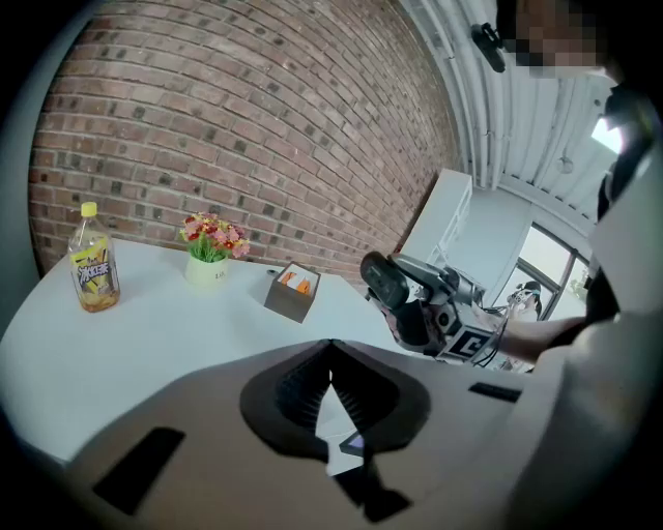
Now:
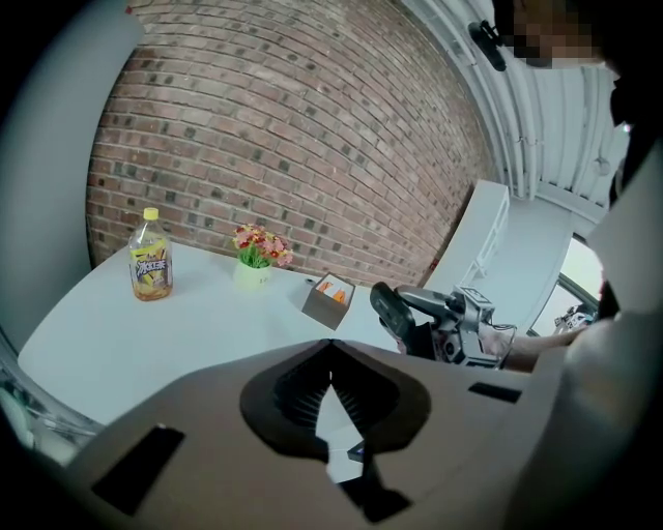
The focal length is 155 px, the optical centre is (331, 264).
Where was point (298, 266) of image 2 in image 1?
[259, 256]
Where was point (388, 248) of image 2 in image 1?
[353, 235]
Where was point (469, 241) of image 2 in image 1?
[432, 227]
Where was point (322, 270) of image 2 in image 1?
[285, 259]
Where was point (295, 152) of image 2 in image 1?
[253, 131]
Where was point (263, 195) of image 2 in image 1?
[217, 179]
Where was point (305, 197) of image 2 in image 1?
[263, 180]
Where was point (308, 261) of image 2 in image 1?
[269, 250]
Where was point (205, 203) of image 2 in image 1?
[153, 192]
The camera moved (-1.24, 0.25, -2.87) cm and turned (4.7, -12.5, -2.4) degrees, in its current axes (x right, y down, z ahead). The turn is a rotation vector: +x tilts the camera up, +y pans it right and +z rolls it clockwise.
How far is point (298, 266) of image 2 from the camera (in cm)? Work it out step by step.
Match in image 1: (259, 256)
Lens distortion: small
With the camera's turn undone = (259, 256) rotated by (-4.7, 12.5, 2.4) degrees = (297, 267)
Shift in x = 297 - 298 = -1 px, too small to triangulate
Depth ≈ 75.0 cm
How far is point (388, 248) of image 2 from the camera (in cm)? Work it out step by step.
Match in image 1: (353, 235)
Lens distortion: small
With the camera's turn undone = (353, 235) rotated by (-4.7, 12.5, 2.4) degrees = (390, 248)
Shift in x = 390 - 388 = 2 px, too small to triangulate
Depth ≈ 95.0 cm
